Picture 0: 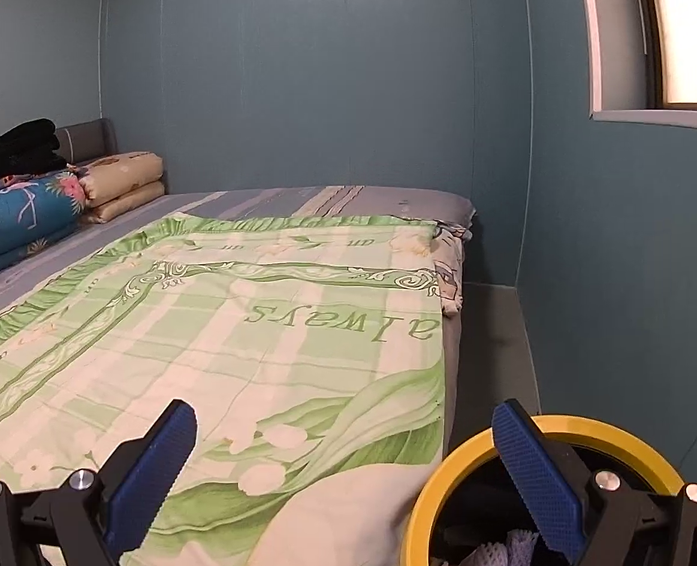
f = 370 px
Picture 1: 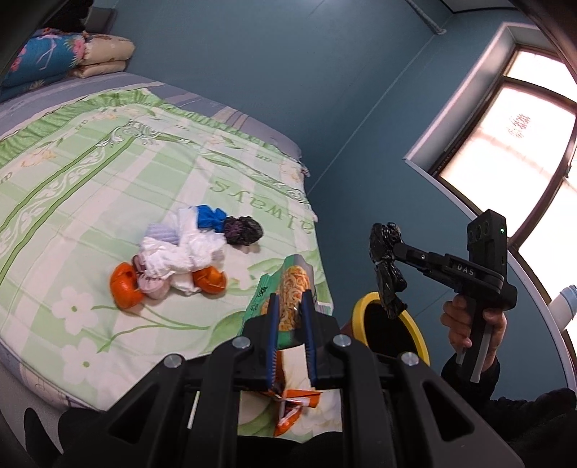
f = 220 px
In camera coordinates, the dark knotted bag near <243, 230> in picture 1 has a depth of 44.7 centimeters.
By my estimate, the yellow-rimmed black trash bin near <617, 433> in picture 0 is 26.8 centimeters from the camera.
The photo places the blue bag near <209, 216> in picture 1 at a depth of 43.9 centimeters.
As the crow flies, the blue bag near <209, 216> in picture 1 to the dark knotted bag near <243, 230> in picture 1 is 7.9 centimeters.
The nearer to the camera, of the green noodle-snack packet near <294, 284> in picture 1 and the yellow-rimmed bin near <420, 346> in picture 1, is the green noodle-snack packet.
